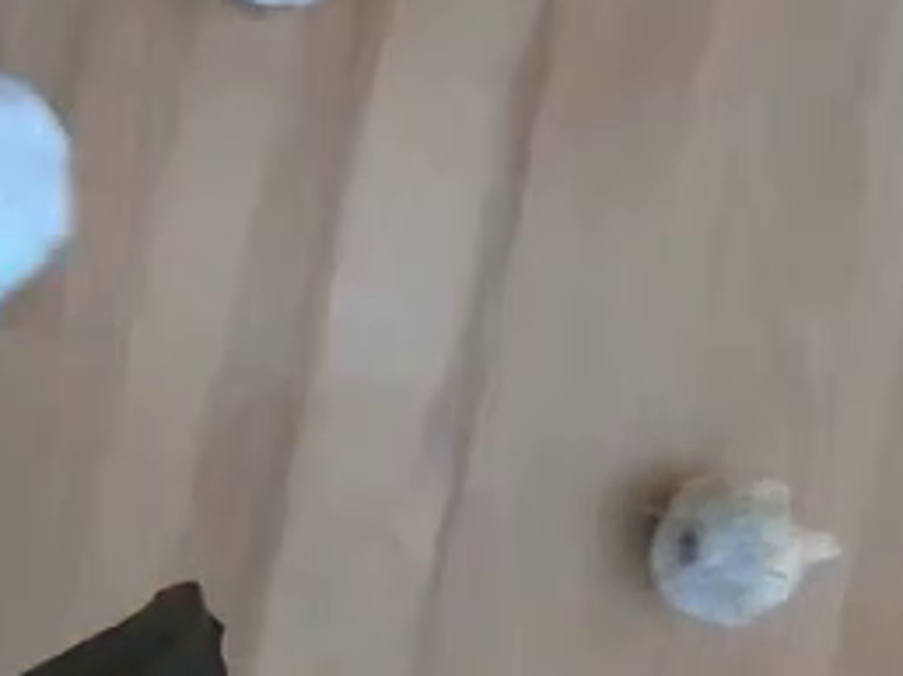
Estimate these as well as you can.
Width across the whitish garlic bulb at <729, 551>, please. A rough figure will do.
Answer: About 4 cm, judging by the image.
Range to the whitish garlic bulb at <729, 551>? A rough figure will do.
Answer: The depth is 31 cm.
